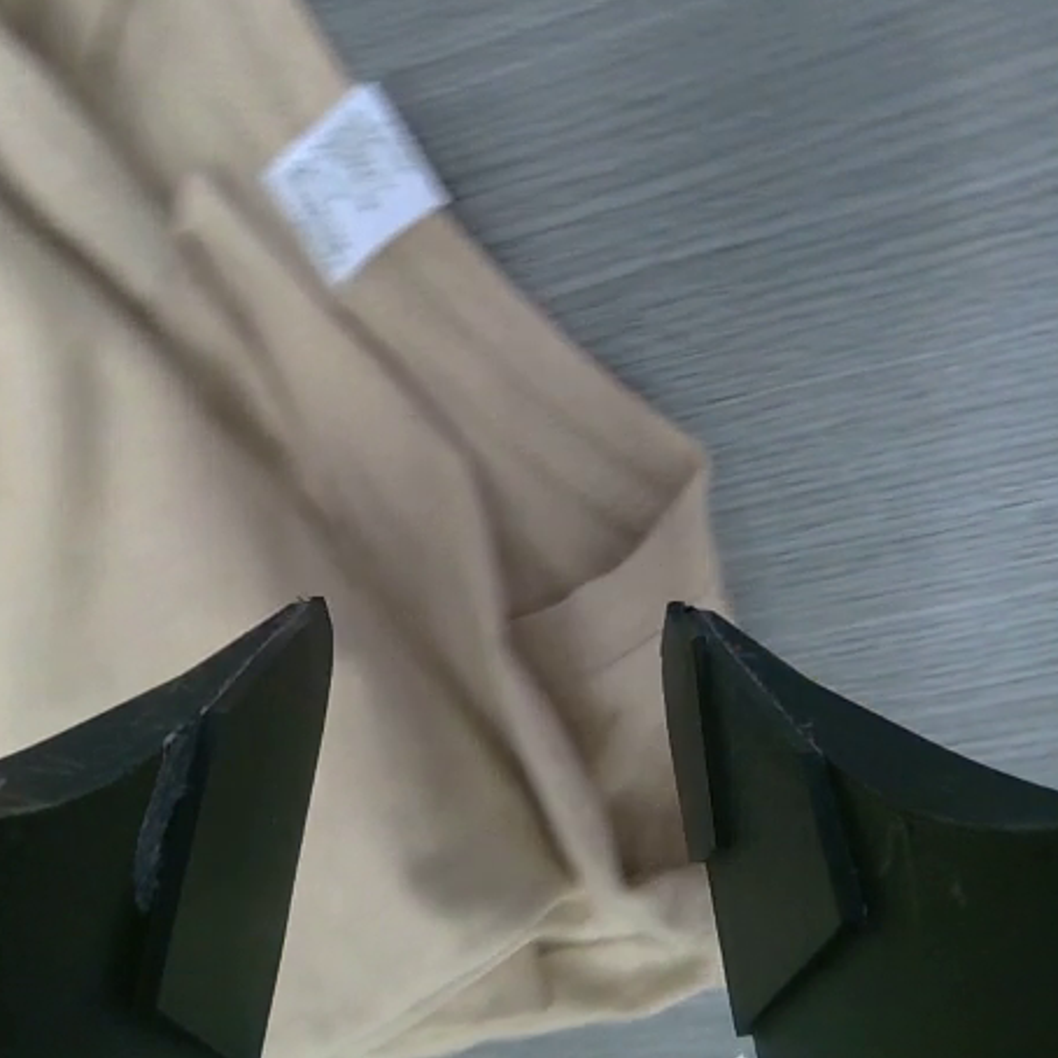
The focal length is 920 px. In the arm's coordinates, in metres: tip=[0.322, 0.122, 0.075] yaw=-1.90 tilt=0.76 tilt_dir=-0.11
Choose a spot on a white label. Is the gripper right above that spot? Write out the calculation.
White label: pixel (357, 182)
Spot straight below the gripper: (546, 579)
Error right in the picture: about -0.039 m
Error up in the picture: about 0.083 m
Picture right, in the arm's axes = (cos(yaw), sin(yaw)) = (cos(-1.90), sin(-1.90)) = (-0.323, -0.946)
Picture up, in the arm's axes = (-sin(yaw), cos(yaw)) = (0.946, -0.323)
Move = error right * picture right + error up * picture up = -0.039 * (-0.323, -0.946) + 0.083 * (0.946, -0.323) = (0.091, 0.010) m
New position = tip + move = (0.322, 0.122) + (0.091, 0.010) = (0.413, 0.132) m
Distance to move = sqrt(0.091^2 + 0.010^2) = 0.092 m
Lined up (within 0.02 m)? 0.092 >= 0.02, so no
